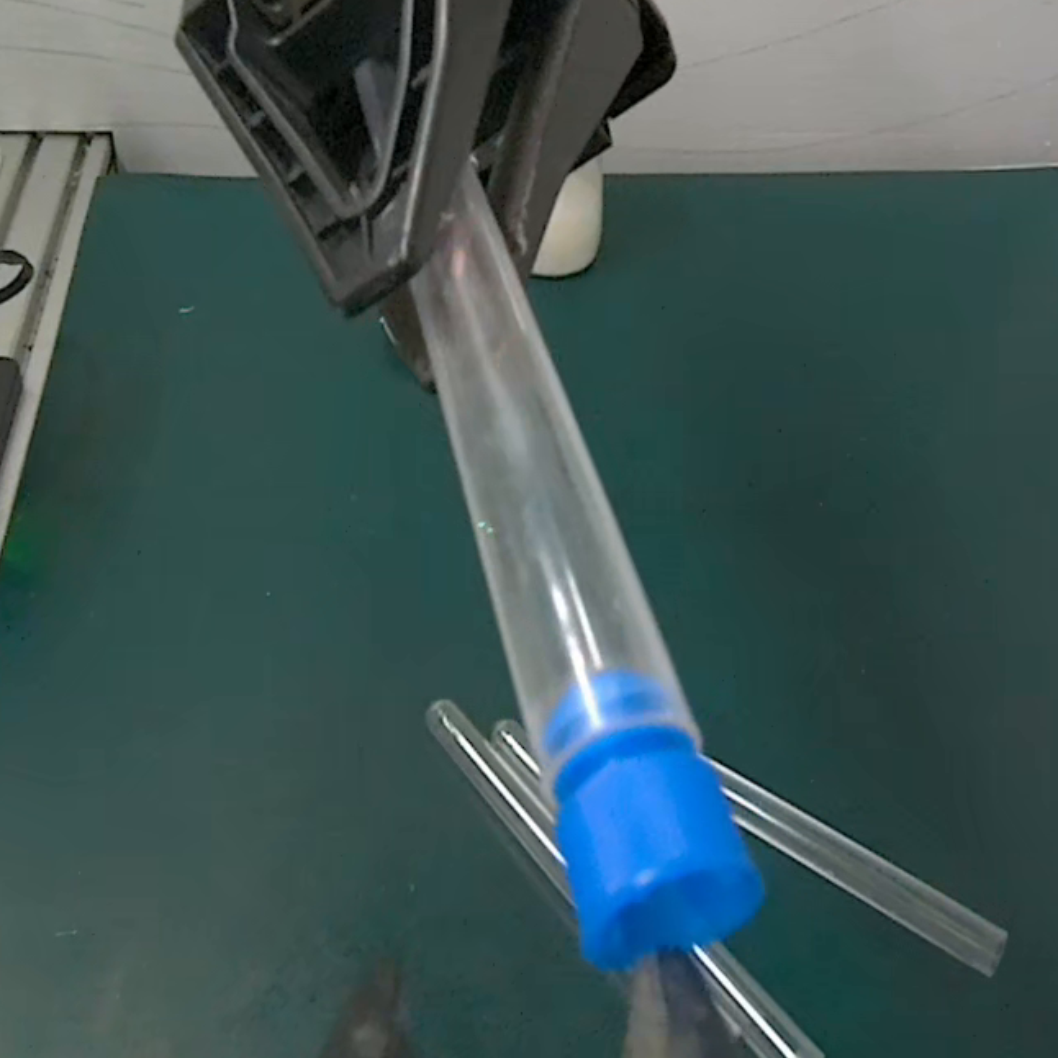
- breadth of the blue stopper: 15 millimetres
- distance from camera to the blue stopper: 90 millimetres
